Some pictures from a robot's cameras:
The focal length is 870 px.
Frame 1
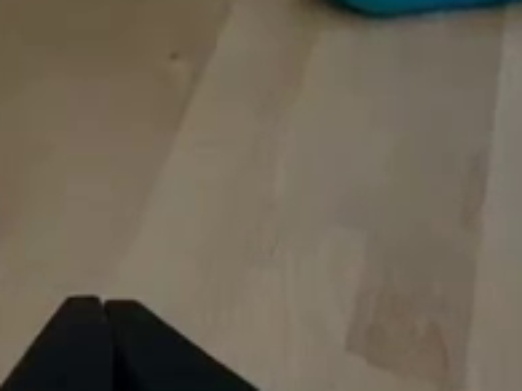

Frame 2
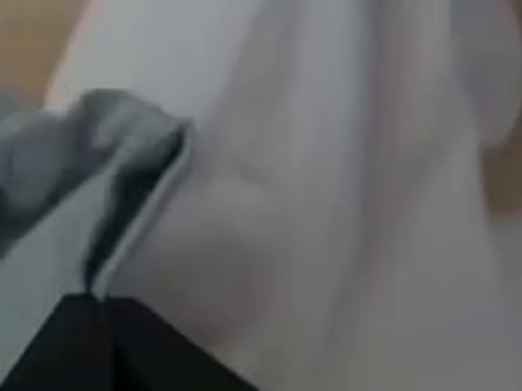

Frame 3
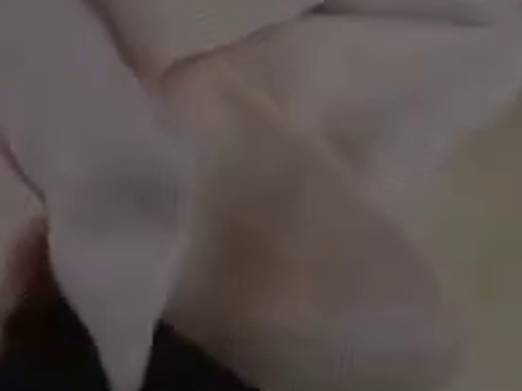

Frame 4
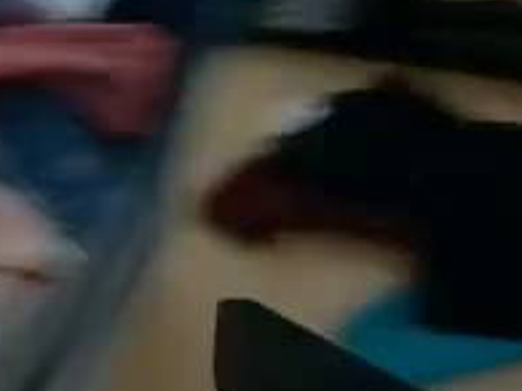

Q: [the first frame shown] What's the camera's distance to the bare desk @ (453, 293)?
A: 14.4 inches
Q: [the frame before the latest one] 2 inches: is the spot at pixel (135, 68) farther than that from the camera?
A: yes
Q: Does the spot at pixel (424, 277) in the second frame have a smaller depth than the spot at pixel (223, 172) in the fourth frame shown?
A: yes
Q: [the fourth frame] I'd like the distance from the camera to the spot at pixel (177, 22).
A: 15.7 inches
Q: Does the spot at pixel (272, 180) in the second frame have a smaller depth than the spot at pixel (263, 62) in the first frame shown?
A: yes
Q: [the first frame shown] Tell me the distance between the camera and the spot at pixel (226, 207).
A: 14.1 inches
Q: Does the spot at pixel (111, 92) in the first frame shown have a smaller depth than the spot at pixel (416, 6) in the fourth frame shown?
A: yes
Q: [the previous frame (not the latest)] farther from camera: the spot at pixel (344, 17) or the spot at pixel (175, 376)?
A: the spot at pixel (344, 17)
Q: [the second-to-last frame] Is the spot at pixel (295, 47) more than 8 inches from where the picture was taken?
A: no
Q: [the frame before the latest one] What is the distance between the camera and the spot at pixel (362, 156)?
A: 5.3 inches
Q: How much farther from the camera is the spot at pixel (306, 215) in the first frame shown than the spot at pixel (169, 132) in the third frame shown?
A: 10.0 inches
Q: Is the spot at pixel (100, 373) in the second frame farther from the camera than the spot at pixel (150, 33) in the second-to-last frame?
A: no
